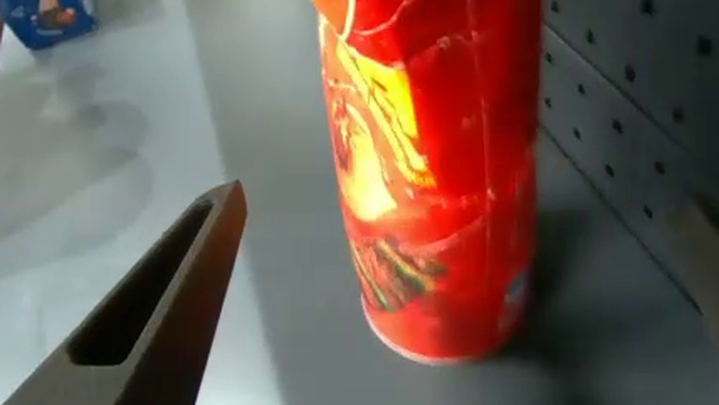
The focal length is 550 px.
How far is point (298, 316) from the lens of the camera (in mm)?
236

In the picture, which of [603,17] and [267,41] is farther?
[267,41]

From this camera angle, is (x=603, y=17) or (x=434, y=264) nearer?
(x=434, y=264)

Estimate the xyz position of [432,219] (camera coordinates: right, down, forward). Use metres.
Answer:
(0.020, 0.005, 0.143)

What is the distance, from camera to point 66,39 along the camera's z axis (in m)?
0.409

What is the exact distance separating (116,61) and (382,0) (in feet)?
1.080

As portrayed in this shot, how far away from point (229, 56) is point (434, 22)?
0.285 m

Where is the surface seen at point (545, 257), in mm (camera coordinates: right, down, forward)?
(80, 24, 229)

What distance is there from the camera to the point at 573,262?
224 millimetres

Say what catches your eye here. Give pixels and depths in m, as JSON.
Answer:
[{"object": "standing can", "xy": [432, 168], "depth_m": 0.132}]

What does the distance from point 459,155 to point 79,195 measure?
24.8cm

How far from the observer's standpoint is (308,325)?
233 mm

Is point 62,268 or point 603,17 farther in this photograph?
point 62,268

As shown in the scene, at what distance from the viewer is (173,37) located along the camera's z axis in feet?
1.287

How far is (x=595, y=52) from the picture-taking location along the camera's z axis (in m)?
0.201

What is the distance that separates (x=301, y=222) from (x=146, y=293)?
0.570ft

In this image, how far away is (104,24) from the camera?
0.419m

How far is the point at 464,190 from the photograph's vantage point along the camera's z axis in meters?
0.136
